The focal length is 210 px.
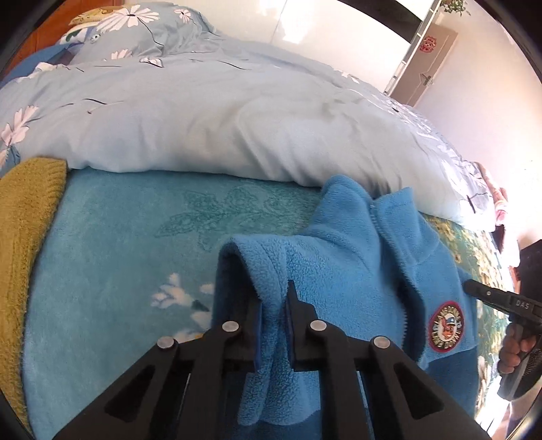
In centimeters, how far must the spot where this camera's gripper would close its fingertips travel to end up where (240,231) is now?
8.0

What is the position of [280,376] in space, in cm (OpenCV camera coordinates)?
(0.6, 8.1, 9.7)

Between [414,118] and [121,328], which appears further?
[414,118]

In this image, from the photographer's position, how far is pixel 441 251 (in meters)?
0.180

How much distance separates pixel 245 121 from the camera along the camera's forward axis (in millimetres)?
201

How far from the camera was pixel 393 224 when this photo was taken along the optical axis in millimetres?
173

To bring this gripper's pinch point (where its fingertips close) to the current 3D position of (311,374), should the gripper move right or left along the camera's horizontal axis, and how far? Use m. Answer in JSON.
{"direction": "right", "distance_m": 0.026}

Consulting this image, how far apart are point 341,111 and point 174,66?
30.7cm

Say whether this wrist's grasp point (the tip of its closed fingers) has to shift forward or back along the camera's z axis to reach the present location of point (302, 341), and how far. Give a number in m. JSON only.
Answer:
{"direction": "back", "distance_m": 0.058}

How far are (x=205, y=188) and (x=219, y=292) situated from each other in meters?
0.127

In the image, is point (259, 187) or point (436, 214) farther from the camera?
point (436, 214)

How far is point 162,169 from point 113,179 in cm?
6.3

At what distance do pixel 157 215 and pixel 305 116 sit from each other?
0.216m

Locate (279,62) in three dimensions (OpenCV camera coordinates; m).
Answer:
(0.030, -0.560, 0.511)

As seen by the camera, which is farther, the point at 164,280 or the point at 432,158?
the point at 432,158

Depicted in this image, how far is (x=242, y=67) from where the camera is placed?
0.321 meters

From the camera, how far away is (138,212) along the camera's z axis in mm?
174

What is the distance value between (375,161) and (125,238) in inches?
12.31

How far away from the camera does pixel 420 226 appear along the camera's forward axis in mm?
185

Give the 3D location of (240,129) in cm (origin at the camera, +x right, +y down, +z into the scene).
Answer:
(-3.1, -10.9, 19.7)

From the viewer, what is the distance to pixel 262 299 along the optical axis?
0.322ft

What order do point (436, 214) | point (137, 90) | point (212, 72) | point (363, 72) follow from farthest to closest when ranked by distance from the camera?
point (363, 72) → point (436, 214) → point (212, 72) → point (137, 90)

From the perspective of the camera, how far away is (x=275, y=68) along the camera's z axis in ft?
1.160

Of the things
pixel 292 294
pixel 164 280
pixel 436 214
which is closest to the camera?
pixel 292 294

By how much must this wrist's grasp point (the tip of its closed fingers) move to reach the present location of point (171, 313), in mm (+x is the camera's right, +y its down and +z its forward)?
(-76, 28, 10)

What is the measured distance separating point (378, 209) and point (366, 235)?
0.045 metres

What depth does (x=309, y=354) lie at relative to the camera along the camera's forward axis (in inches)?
2.61
